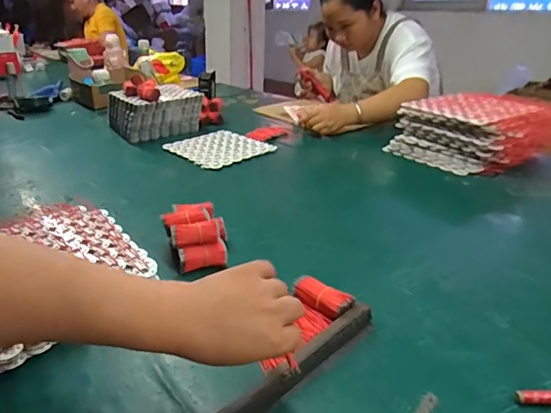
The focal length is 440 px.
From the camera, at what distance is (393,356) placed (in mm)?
506

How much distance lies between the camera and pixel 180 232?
62.2cm

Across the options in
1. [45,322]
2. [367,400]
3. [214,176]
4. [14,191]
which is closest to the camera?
[45,322]

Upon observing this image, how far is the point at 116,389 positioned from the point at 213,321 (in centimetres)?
16.4

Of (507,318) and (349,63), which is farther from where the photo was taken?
(349,63)

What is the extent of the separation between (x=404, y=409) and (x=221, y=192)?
0.59 m

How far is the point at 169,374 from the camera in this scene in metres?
0.46

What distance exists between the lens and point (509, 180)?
100.0cm

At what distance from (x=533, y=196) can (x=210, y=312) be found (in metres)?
0.79

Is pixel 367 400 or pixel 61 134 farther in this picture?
pixel 61 134

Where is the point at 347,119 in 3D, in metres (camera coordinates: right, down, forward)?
(0.190, -0.243, 1.280)

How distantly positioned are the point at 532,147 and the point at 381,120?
0.38 m

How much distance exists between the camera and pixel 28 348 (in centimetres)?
46.0

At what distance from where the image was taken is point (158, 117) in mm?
1204

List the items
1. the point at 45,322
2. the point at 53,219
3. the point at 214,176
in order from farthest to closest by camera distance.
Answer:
the point at 214,176
the point at 53,219
the point at 45,322

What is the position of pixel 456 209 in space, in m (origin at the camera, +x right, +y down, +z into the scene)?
(0.354, 0.006, 0.966)

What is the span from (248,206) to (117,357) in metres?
0.49

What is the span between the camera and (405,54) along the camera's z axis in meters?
1.35

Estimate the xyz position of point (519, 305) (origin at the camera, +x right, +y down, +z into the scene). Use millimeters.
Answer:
(300, 125, 617)

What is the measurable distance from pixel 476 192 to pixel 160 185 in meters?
0.64

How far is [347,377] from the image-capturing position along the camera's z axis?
0.47 m

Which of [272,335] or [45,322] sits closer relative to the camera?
[45,322]

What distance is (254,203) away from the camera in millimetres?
930
